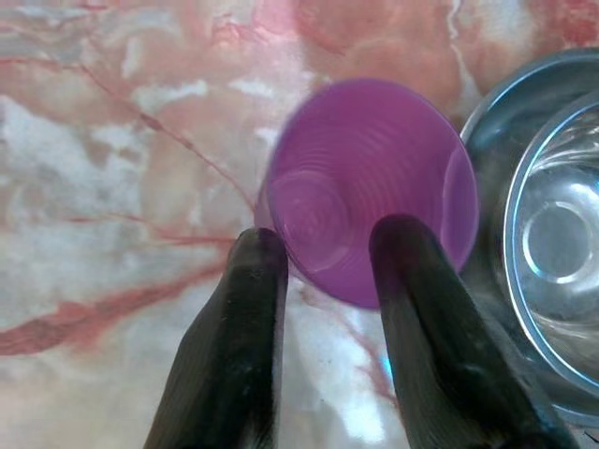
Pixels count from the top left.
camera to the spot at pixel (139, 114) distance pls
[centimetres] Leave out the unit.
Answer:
19.2
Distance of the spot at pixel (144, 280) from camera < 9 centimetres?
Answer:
No.
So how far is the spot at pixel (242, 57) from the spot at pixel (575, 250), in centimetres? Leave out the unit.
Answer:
21.6
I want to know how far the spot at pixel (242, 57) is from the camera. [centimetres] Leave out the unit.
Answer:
20.1
